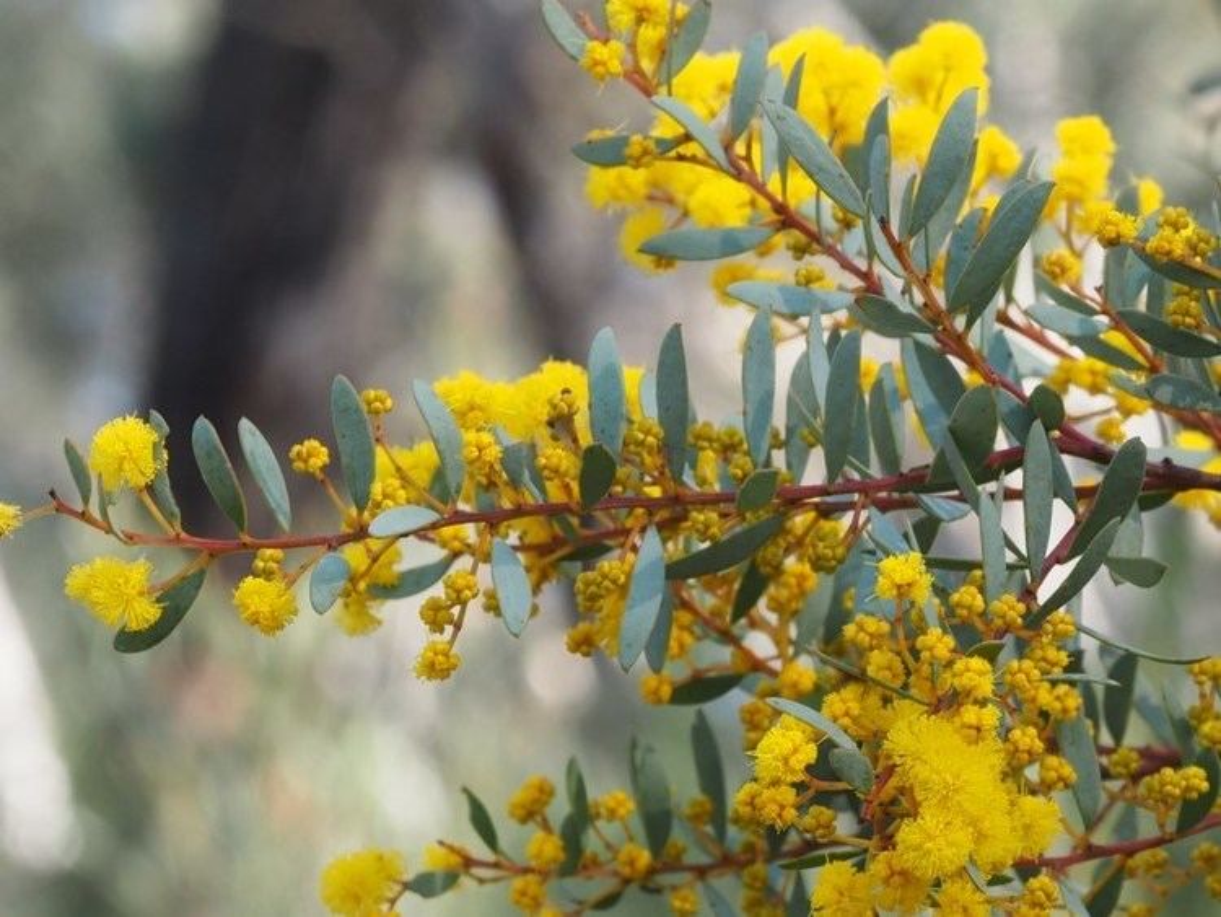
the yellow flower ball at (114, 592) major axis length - 1 centimeter
